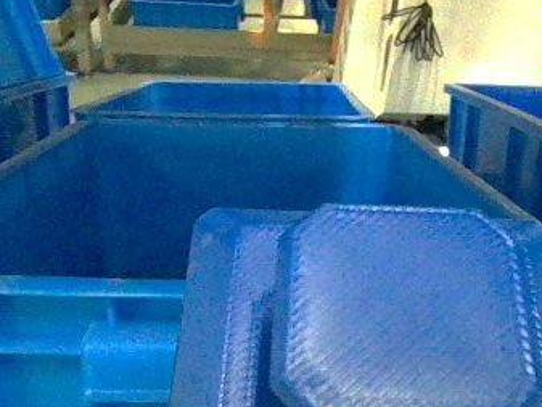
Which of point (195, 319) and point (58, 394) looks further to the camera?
point (58, 394)

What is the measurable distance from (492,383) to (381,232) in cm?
1.9

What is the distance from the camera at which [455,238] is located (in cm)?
6.6

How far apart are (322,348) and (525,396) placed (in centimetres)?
1.8

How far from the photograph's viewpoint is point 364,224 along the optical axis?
6.7 centimetres

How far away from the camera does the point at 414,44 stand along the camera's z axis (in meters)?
1.354

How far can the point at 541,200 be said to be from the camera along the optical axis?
2.190 ft

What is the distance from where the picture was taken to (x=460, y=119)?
100.4cm

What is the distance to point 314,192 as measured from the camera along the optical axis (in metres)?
0.668

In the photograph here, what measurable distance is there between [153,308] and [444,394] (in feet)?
0.648

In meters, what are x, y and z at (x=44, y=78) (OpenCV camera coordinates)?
(-0.322, -0.176, 0.973)

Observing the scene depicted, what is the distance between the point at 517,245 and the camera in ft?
0.216

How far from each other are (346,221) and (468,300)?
1.4 cm

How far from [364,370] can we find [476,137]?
0.916 m

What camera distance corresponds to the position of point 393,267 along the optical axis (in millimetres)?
63

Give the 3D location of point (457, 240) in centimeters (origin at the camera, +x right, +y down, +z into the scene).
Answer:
(1.9, 0.4, 6.6)

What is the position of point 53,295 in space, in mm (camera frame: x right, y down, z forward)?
(-79, 34, 239)

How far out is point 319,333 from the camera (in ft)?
0.191

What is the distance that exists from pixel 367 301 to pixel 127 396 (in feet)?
0.653
